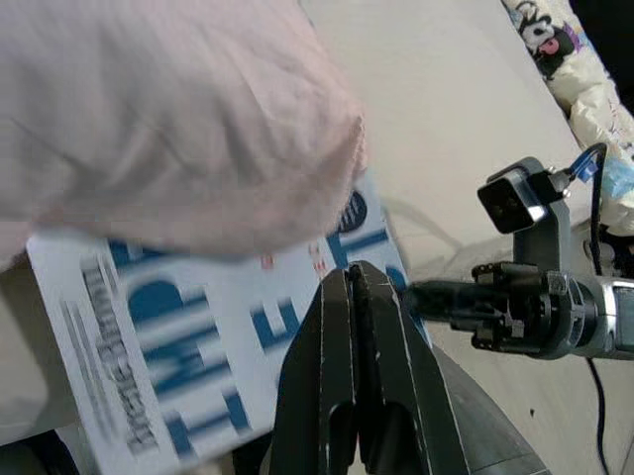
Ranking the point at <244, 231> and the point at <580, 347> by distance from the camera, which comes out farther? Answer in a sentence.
The point at <580, 347> is further away.
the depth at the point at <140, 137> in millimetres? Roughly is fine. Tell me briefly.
149mm or so.
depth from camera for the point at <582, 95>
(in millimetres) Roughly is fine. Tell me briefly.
1003mm from the camera.
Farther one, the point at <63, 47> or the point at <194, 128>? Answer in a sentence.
The point at <194, 128>, it's more distant.
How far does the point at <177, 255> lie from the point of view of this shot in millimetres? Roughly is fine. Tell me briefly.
Maybe 227mm.
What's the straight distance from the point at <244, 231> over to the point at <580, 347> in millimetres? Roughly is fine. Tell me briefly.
~231mm
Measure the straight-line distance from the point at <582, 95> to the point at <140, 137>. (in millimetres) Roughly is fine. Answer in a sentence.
It comes to 1163mm.
